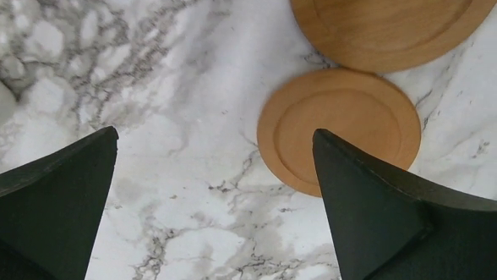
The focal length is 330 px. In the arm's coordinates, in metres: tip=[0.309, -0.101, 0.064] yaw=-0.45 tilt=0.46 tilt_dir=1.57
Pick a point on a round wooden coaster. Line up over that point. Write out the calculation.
Round wooden coaster: at (357, 105)
Going straight down, the gripper lands at: (236, 88)
Offset right in the picture ≈ 0.068 m
Offset up in the picture ≈ -0.002 m
Picture right, in the arm's axes = (cos(yaw), sin(yaw)) = (cos(-0.45), sin(-0.45)) = (0.900, -0.435)
Picture up, in the arm's axes = (-sin(yaw), cos(yaw)) = (0.435, 0.900)
Move = offset right × picture right + offset up × picture up = 0.068 × (0.900, -0.435) + (-0.002) × (0.435, 0.900) = (0.060, -0.031) m
Goal = tip + move = (0.309, -0.101) + (0.060, -0.031) = (0.369, -0.132) m
Length of the move = √(0.060² + (-0.031)²) = 0.068 m
Lined up before the move (within 0.02 m)? 0.068 ≥ 0.02, so no
